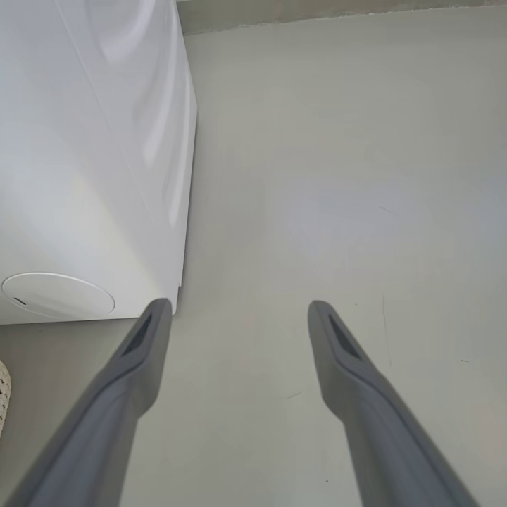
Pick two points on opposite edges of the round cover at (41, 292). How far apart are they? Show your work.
True span ≈ 11.0 cm
Endpoints: (1, 286), (114, 305)
Apparent span = √((114 − 1)² + (305 − 286)²) = 115 px
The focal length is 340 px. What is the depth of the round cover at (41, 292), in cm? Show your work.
Distance = focal length × true span ÷ apparent span = 340 × 11.0 ÷ 115 = 32.5 cm
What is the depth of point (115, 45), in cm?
25.1
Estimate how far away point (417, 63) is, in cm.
62.6
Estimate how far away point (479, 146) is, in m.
0.495
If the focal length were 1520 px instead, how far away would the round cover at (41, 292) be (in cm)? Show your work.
Distance = focal length × true span ÷ apparent span = 1520 × 11.0 ÷ 115 = 145.4 cm
